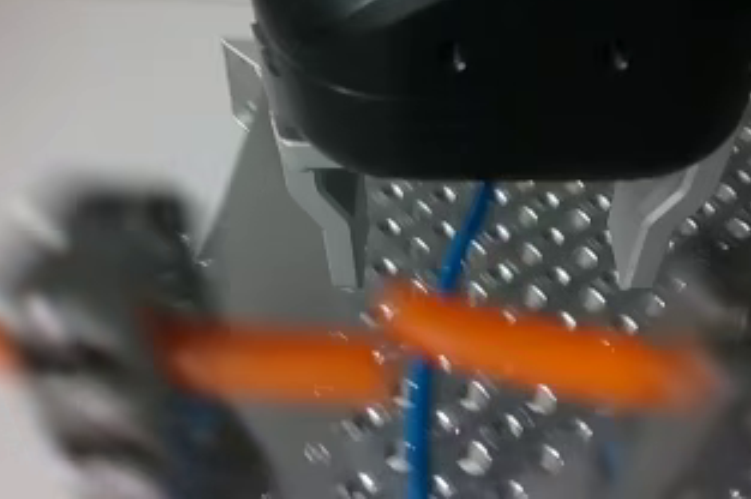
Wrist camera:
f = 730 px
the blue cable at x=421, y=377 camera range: 0.22 m.
